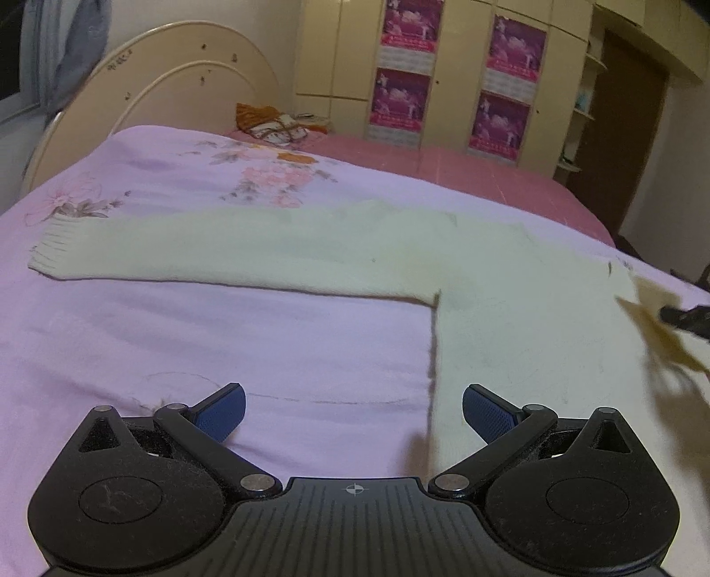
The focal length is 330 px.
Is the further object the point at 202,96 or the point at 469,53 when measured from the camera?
the point at 469,53

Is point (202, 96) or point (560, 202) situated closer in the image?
point (202, 96)

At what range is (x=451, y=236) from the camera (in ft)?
0.934

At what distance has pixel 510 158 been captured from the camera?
2058 millimetres

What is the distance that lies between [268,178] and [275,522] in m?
0.355

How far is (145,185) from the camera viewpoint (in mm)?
311

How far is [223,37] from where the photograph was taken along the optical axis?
102.7 centimetres

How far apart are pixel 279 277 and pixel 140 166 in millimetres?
300

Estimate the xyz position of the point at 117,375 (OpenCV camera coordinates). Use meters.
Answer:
(-0.139, 0.040, 0.159)

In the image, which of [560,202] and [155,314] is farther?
[560,202]

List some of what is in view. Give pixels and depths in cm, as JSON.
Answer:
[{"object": "lilac floral bedspread", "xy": [200, 337], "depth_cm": 18.7}, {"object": "cream sweater", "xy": [510, 310], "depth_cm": 22.1}]

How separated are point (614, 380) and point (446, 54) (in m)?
2.325

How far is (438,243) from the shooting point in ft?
0.883

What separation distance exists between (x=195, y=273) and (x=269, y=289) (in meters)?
0.061

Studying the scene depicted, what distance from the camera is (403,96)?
1944mm

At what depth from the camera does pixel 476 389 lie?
0.410 feet

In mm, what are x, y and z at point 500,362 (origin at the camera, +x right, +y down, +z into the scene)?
(89, 32, 183)

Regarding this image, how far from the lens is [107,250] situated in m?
0.227
